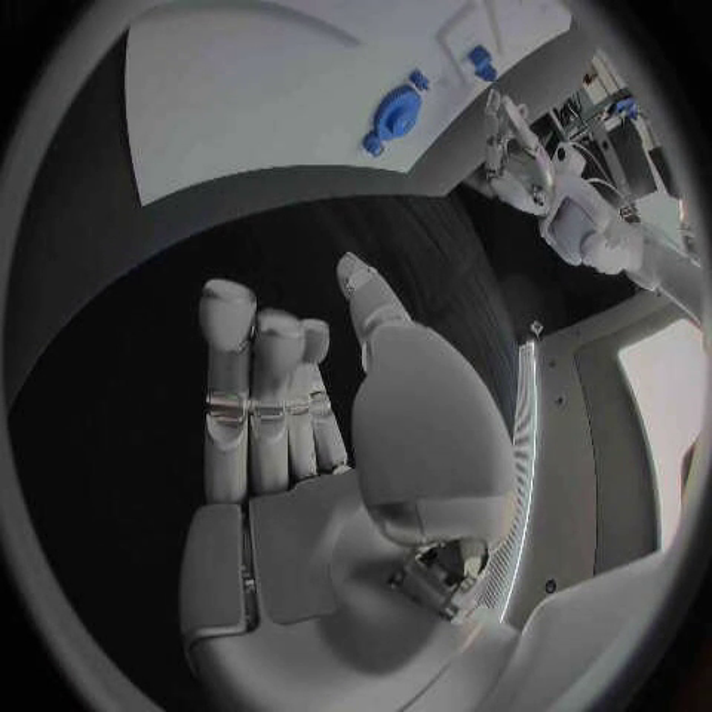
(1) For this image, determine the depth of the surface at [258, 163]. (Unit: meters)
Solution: 0.141
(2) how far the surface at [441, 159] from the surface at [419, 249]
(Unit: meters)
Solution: 0.767
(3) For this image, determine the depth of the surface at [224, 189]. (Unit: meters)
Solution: 0.142
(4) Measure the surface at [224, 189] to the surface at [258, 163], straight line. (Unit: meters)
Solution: 0.037
